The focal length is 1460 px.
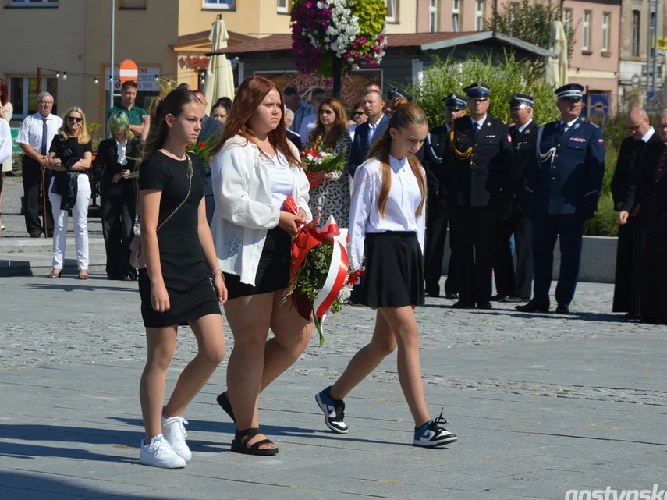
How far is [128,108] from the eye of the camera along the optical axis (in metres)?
18.3

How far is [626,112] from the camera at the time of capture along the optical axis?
26263mm

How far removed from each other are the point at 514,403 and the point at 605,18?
6253 cm

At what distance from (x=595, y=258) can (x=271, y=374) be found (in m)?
11.6

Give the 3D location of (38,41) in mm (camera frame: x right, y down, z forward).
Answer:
(-10171, -7186, 50031)

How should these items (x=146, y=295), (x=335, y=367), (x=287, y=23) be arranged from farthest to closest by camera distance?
1. (x=287, y=23)
2. (x=335, y=367)
3. (x=146, y=295)

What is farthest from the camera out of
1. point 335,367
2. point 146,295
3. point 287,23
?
point 287,23

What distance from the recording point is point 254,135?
22.8ft

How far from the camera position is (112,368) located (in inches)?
381

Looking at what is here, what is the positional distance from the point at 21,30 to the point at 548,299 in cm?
3879

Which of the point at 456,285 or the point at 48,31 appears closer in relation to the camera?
the point at 456,285

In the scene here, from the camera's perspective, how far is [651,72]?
6865cm

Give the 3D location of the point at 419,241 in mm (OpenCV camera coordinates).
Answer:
(447, -45, 7606)

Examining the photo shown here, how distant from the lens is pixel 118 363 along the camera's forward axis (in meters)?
9.97

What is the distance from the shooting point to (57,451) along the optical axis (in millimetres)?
6772

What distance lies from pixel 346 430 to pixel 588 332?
5.68 m

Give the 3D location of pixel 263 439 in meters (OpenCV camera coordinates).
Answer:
(-0.33, 0.89, 6.84)

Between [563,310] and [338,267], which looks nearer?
[338,267]

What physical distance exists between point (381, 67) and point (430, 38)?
4.23 ft

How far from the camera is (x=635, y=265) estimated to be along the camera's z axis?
13.9m

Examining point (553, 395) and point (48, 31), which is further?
point (48, 31)

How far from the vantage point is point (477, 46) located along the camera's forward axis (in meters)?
32.2

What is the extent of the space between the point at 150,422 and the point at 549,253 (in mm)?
8262
